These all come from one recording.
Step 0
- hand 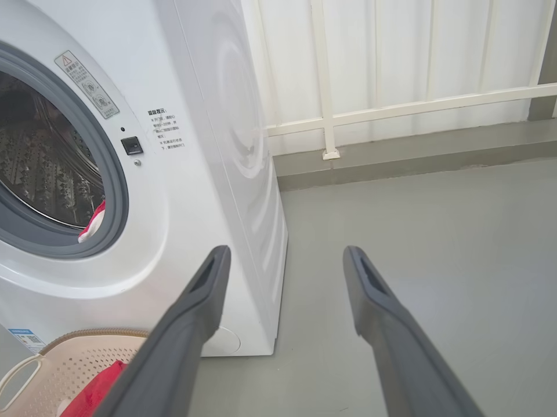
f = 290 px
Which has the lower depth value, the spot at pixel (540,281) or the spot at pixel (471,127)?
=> spot at pixel (540,281)
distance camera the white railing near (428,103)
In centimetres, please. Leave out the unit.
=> 99.9
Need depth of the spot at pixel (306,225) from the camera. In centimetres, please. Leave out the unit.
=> 91.7
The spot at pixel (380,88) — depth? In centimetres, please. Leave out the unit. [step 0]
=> 100.4
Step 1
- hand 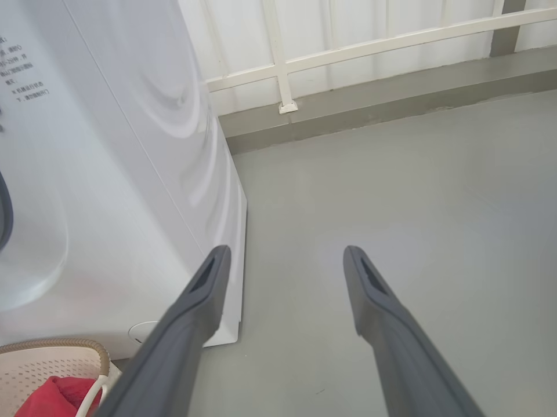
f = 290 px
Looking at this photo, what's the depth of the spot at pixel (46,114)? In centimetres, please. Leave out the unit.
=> 21.6
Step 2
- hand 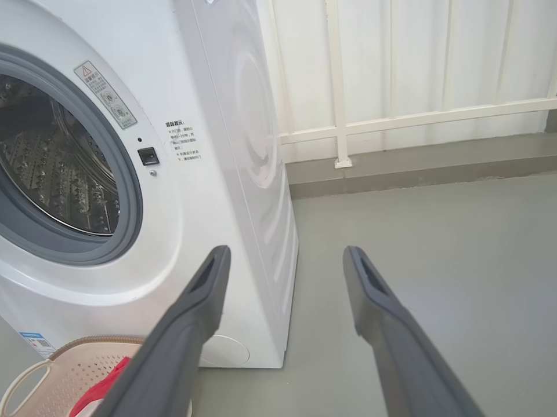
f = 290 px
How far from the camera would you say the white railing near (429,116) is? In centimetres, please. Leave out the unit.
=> 98.7
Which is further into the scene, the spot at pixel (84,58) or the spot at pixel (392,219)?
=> spot at pixel (392,219)
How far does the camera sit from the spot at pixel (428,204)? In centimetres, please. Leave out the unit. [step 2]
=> 94.3
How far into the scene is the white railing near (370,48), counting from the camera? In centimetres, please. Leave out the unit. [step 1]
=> 89.8
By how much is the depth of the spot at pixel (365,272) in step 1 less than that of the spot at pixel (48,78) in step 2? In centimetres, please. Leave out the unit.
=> 22.0
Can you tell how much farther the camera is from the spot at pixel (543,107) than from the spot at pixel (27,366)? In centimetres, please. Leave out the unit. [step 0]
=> 55.2
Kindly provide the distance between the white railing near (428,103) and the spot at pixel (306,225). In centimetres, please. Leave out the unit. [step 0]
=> 62.3
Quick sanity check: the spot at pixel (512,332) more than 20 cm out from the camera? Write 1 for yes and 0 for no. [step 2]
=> 1
